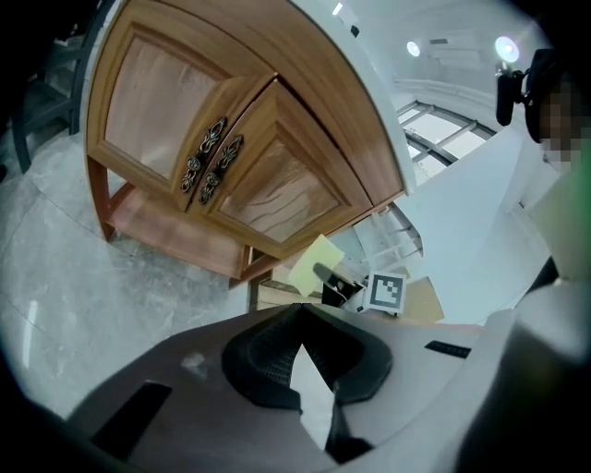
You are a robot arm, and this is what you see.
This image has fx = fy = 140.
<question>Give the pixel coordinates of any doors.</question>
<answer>(202, 156)</answer>
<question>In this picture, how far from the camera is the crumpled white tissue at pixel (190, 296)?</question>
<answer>not found</answer>
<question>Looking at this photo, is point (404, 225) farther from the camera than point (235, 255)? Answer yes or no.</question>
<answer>yes</answer>
